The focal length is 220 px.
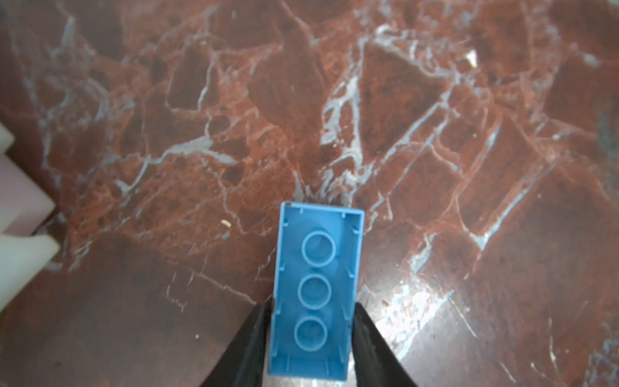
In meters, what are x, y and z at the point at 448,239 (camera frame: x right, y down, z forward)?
(0.062, 0.019, 0.098)

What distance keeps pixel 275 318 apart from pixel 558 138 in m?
0.142

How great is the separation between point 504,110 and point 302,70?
0.090 metres

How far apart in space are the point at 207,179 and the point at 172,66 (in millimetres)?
47

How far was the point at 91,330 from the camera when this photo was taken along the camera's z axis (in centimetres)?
9.7

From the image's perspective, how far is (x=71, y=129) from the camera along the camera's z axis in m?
0.092

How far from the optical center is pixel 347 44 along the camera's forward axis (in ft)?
0.304

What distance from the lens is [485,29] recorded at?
0.307ft

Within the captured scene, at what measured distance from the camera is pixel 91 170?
9.3 centimetres

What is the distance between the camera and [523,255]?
3.90 inches

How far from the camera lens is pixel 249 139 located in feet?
0.308

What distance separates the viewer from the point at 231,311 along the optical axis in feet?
0.320

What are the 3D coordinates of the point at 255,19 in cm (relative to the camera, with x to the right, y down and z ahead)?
(-2.3, -6.8, 9.1)

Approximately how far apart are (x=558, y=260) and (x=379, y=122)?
0.101m

